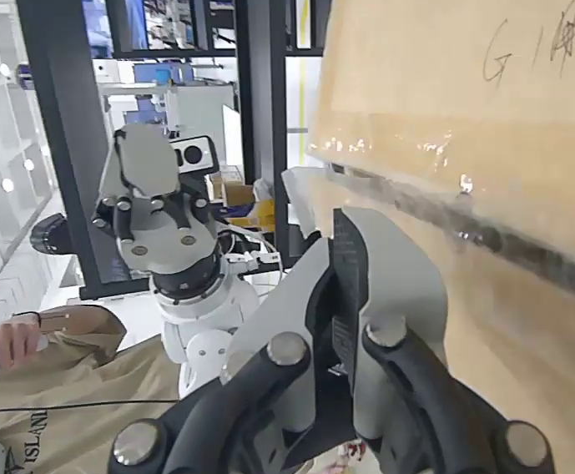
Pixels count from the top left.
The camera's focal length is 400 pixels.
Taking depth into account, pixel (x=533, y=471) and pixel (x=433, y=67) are 13.8 cm apart.
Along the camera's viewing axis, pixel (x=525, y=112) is 10.8 cm out.
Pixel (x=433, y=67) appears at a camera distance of 14.9 cm.
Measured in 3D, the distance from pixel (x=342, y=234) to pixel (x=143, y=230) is 25.6 cm.
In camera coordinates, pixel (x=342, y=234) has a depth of 11.1 cm.
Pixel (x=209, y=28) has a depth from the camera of 135.6 cm.
